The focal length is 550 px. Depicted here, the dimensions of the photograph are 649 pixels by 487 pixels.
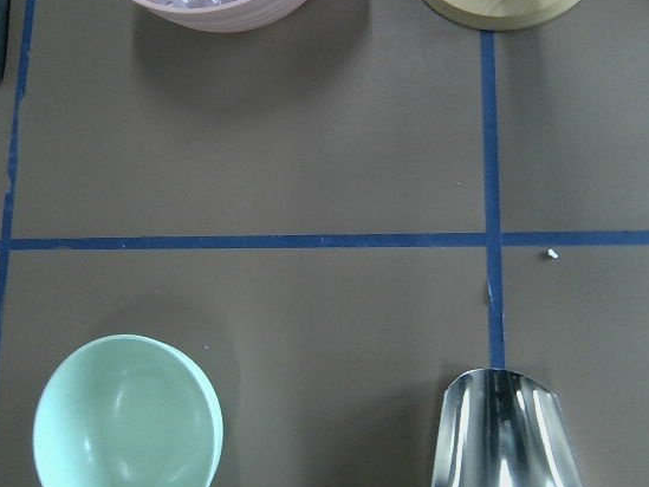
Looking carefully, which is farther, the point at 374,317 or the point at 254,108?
the point at 254,108

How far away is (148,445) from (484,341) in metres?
0.258

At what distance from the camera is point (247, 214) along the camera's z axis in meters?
0.427

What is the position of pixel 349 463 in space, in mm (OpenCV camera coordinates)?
(17, 156, 392)

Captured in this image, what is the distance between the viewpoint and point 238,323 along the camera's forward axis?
41.9 centimetres

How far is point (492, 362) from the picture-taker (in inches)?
15.00

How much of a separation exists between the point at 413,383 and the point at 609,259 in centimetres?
15.8

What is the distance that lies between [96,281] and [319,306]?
188 millimetres

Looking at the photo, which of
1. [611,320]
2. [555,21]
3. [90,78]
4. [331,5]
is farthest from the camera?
[90,78]

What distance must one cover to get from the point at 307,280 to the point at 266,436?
0.387ft

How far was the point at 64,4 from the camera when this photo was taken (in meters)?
0.482

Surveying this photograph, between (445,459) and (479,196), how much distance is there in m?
0.179

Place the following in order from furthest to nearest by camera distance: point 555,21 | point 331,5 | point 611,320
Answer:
point 331,5
point 555,21
point 611,320

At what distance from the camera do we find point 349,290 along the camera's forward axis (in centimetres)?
40.5

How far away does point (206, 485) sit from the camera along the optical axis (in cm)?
37.6

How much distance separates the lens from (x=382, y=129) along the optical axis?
0.413 metres

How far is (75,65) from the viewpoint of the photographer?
0.472 meters

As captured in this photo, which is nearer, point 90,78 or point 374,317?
point 374,317

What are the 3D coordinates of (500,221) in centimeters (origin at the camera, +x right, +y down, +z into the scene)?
(12.5, -1.6, 39.0)

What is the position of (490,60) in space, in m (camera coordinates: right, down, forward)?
(0.123, -0.136, 0.404)

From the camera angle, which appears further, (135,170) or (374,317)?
(135,170)

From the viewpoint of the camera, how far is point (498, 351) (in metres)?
0.381

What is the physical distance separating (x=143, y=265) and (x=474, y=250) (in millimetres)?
257
